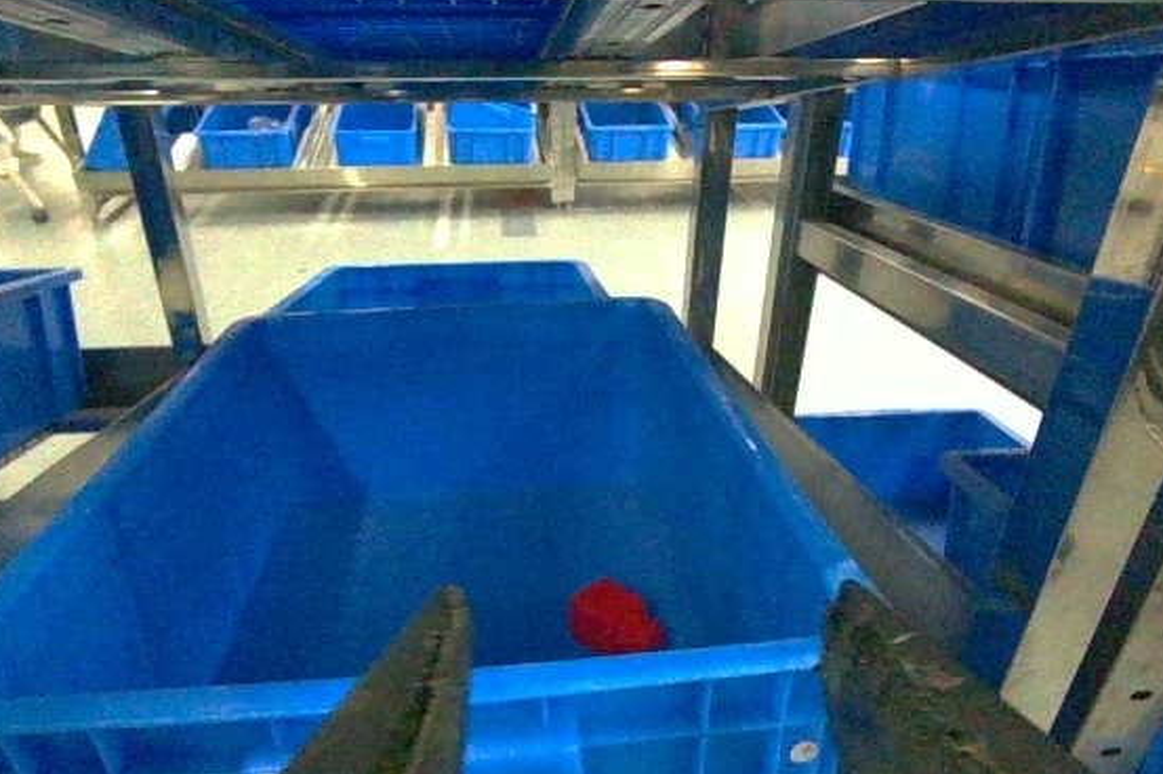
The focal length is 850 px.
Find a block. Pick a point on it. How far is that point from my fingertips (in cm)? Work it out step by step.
Where the fingertips would meet: pixel (644, 620), depth ≈ 10.1 cm
Block: pixel (613, 615), depth ≈ 51.4 cm
Forward = object depth - fingertip depth = 51.4 - 10.1 = 41.3 cm
Right of the fingertips ≈ 1.8 cm
Down from the fingertips ≈ 9.1 cm
Straight-line distance = √(forward² + right² + down²) = √(41.3² + 1.8² + 9.1²) = 42.3 cm
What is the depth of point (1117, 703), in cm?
49.3
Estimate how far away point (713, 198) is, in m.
1.04
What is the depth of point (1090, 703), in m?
0.49
